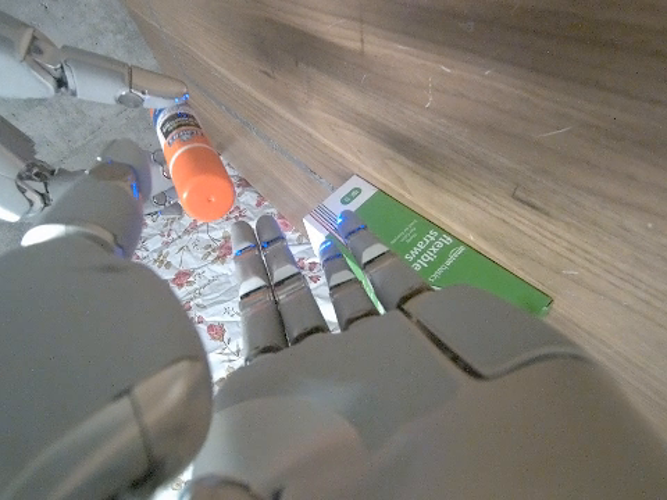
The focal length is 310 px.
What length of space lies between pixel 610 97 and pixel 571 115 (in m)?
0.015

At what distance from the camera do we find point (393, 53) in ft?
0.650

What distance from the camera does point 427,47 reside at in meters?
0.179

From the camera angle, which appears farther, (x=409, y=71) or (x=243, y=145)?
(x=243, y=145)

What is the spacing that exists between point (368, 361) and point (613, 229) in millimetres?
166

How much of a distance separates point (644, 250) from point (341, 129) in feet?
0.728

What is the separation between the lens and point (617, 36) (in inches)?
4.81

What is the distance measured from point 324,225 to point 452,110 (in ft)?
0.468

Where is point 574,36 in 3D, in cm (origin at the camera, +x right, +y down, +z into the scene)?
(9.1, -7.5, 13.1)

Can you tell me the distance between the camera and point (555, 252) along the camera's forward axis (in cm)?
20.1

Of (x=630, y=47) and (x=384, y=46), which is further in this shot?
(x=384, y=46)

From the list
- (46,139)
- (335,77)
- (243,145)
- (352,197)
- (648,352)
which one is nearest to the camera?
(648,352)

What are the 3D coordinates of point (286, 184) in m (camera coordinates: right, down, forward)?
(-0.085, -0.107, 0.547)

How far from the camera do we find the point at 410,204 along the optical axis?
286mm

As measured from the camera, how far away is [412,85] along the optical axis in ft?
0.666

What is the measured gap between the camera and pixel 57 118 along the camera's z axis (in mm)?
703

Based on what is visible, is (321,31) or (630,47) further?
(321,31)

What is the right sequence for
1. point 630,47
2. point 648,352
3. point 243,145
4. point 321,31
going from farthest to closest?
point 243,145 > point 321,31 > point 648,352 > point 630,47

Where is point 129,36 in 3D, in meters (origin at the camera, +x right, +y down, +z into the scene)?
(-0.497, -0.477, 0.722)

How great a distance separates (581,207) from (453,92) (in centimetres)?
8.6

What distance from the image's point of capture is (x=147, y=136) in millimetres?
832

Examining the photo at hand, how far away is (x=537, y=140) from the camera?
16.7cm

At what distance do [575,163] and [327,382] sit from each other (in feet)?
0.534
